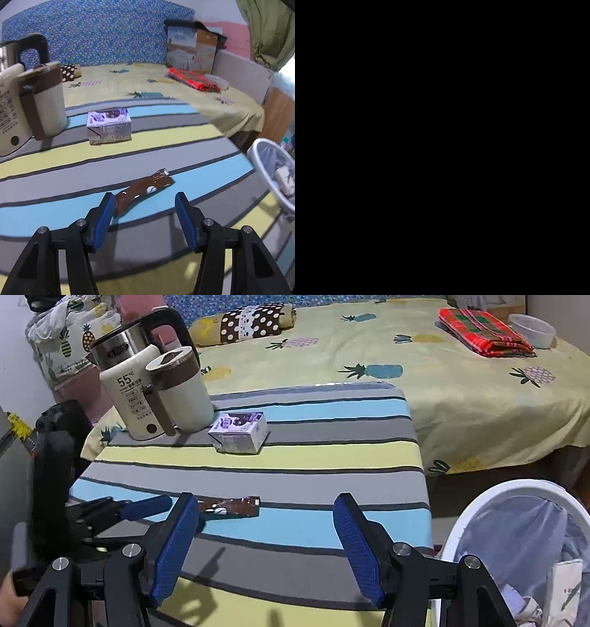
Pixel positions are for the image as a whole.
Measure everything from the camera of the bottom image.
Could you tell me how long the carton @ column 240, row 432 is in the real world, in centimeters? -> 8.4 cm
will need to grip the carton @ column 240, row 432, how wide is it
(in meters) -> 0.059 m
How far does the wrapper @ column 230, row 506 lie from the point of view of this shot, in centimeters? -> 27.9 cm
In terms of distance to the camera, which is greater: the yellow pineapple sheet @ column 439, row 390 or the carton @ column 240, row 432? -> The yellow pineapple sheet
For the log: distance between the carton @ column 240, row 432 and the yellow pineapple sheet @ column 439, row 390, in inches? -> 17.2 in
